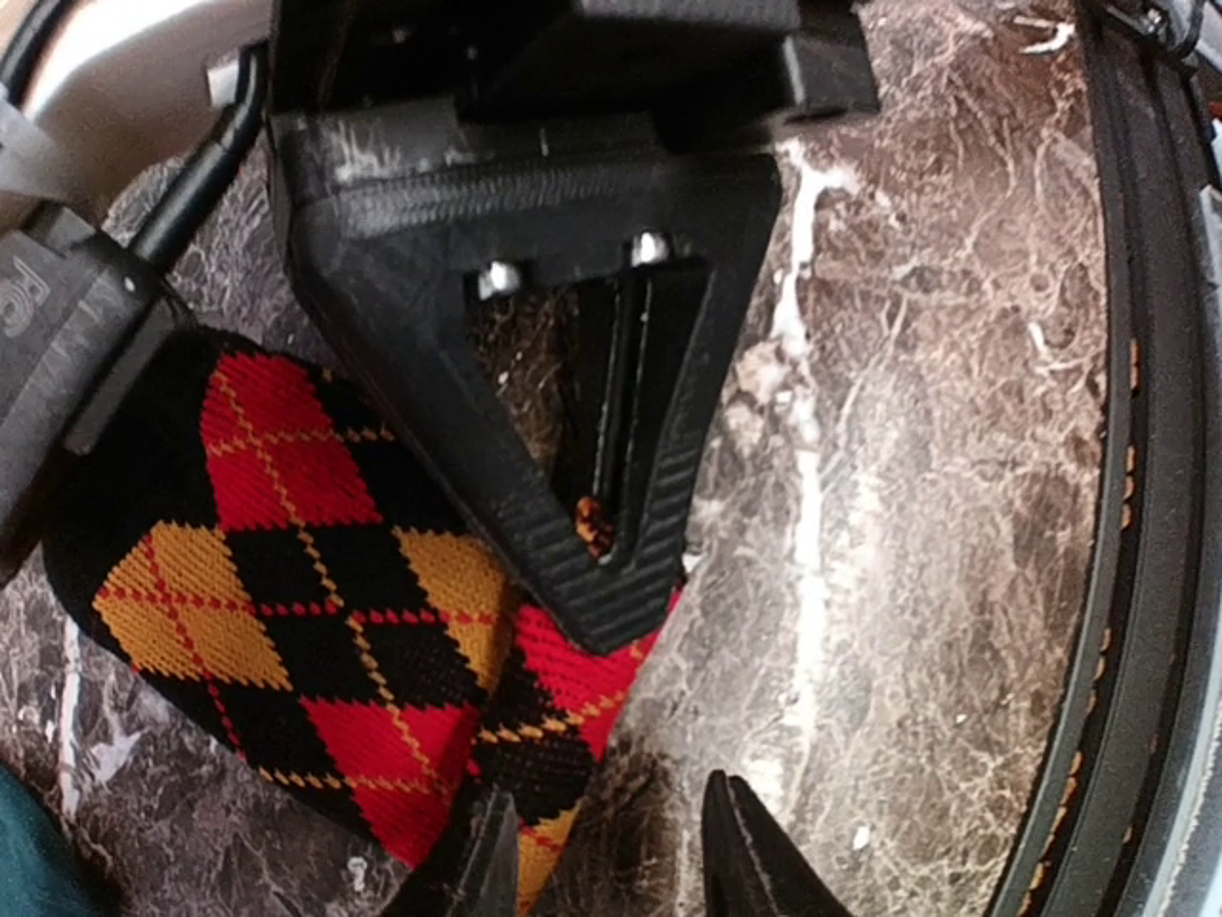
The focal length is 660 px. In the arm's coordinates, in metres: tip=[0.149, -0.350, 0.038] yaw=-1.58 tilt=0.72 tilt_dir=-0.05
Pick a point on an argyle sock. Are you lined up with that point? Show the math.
Argyle sock: pixel (252, 545)
Where the gripper would land if lowered straight down: (602, 771)
Offset right in the image ≈ -0.068 m
Offset up in the image ≈ 0.042 m
Image right, in the arm's axes = (cos(yaw), sin(yaw)) = (cos(-1.58), sin(-1.58)) = (-0.009, -1.000)
Image up, in the arm's axes = (-sin(yaw), cos(yaw)) = (1.000, -0.009)
Move = offset right · image right + offset up · image up = -0.068 · (-0.009, -1.000) + 0.042 · (1.000, -0.009) = (0.043, 0.068) m
New position = tip + move = (0.149, -0.350) + (0.043, 0.068) = (0.192, -0.282) m
Distance to move = √(0.043² + 0.068²) = 0.080 m
Lined up (within 0.02 m)? 0.080 ≥ 0.02, so no
